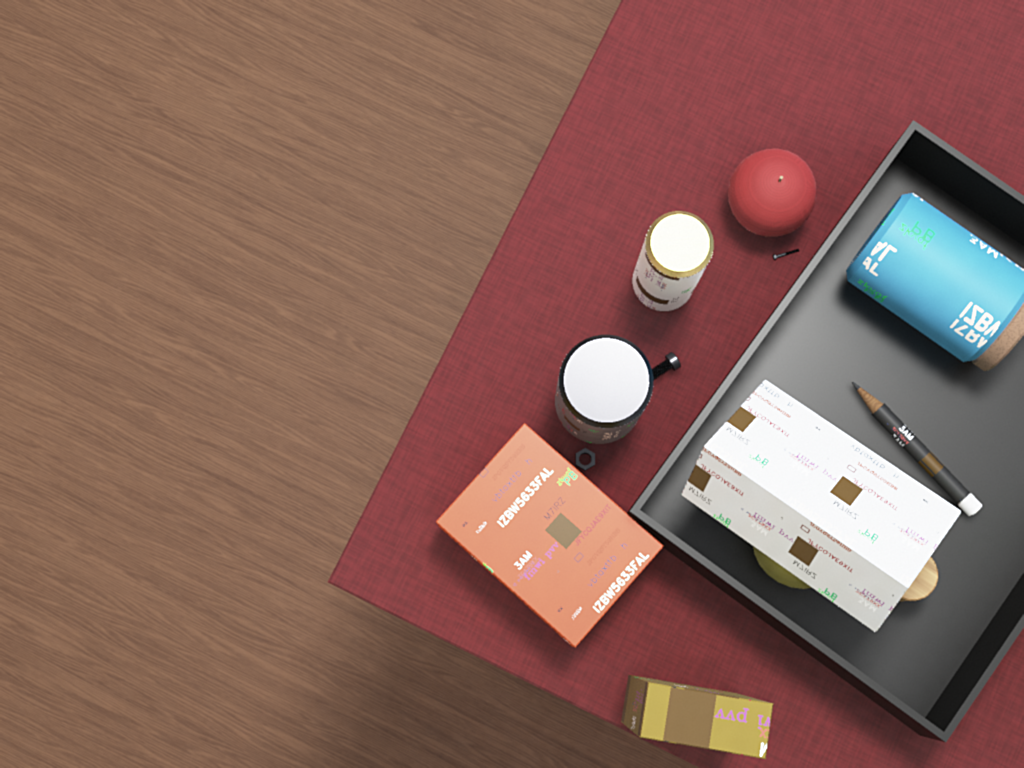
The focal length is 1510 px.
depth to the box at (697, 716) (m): 1.1
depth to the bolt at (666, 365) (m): 1.3
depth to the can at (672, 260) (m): 1.2
